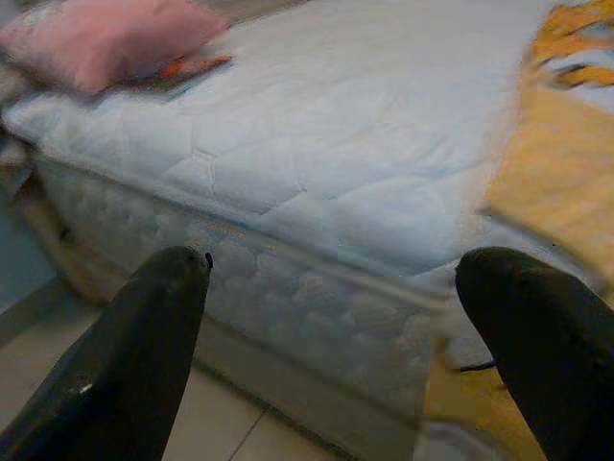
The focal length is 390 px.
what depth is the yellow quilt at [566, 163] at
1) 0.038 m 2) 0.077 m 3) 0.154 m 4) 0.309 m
4)
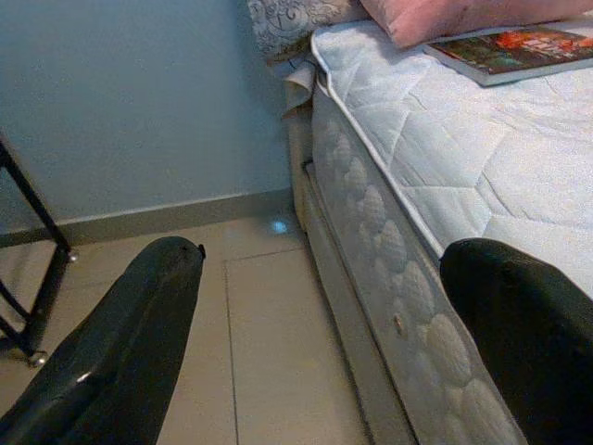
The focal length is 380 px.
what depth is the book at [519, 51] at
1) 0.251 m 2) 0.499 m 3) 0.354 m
2)
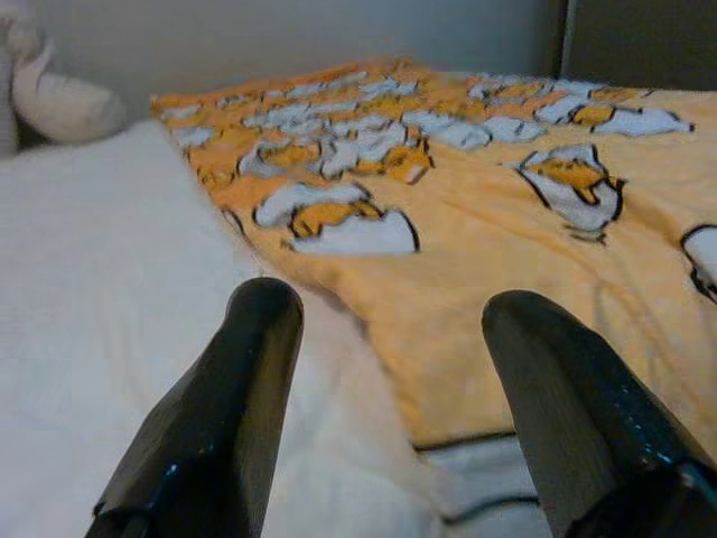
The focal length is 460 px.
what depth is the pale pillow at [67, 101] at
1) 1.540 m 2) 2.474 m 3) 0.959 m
3)
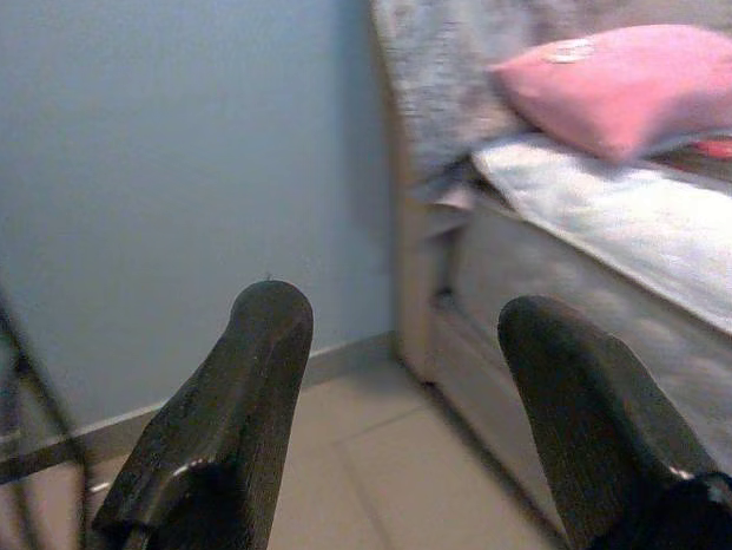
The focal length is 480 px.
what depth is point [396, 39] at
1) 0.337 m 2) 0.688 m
2)
